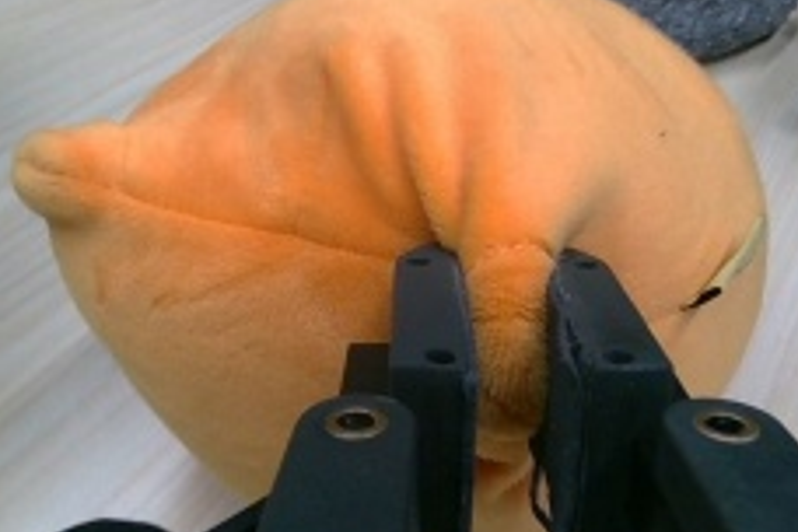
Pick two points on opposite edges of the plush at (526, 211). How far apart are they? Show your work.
Physical span ≈ 12.9 cm
Endpoints: (160, 412), (724, 103)
Span in pixels = √((724 − 160)² + (412 − 103)²) = 643 px
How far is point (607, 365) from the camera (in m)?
0.077
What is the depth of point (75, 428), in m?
0.193
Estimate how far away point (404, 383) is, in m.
0.078
